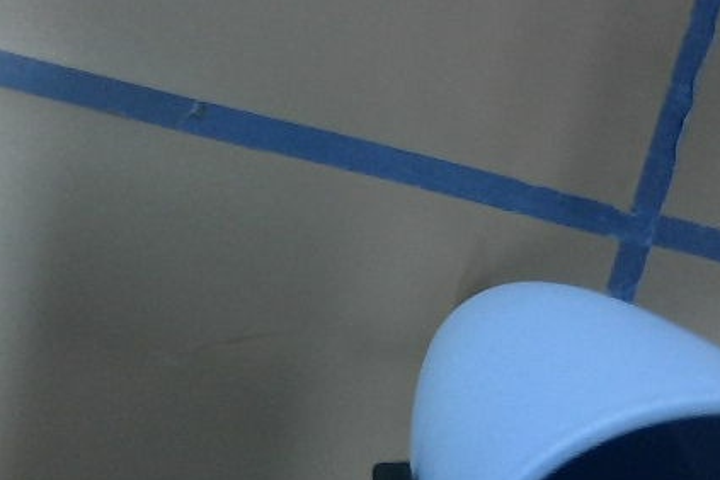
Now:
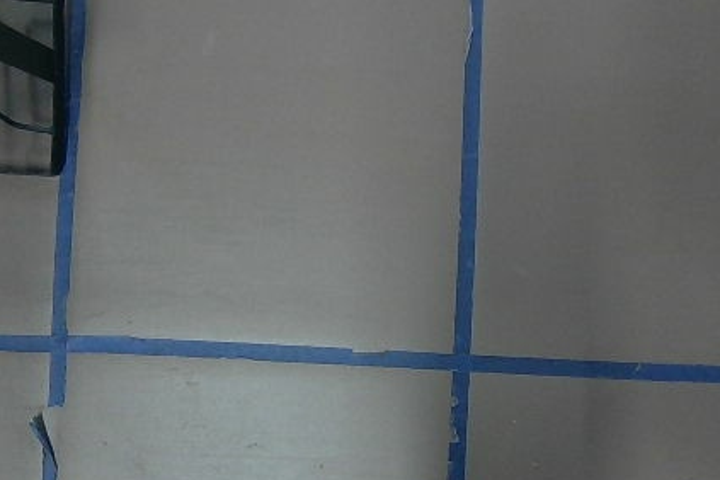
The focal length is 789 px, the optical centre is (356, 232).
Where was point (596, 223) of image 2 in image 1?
out of view
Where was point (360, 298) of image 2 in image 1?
out of view
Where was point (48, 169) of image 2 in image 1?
out of view
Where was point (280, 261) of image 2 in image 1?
out of view
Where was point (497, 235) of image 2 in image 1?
out of view
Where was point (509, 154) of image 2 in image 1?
out of view
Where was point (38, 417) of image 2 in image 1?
out of view
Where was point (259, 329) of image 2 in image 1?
out of view
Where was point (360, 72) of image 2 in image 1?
out of view
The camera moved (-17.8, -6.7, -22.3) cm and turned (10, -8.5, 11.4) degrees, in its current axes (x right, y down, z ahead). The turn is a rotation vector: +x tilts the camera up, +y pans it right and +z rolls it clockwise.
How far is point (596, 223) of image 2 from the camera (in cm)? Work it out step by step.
In image 1: out of view, so can't triangulate
Estimated depth ~ 46.3 cm
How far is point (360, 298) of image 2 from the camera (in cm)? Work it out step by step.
In image 1: out of view, so can't triangulate
Estimated depth ~ 46.9 cm
